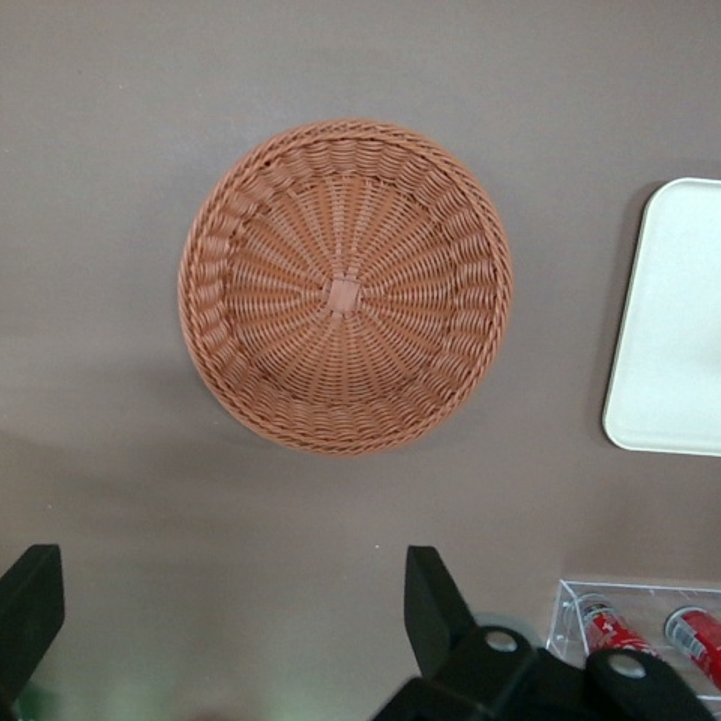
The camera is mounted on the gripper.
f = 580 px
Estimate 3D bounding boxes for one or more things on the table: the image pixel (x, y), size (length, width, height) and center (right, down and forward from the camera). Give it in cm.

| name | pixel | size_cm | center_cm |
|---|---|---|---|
| round wicker basket | [346, 286] | [28.2, 28.1, 5.4] | [-1.7, -6.2, 54.0] |

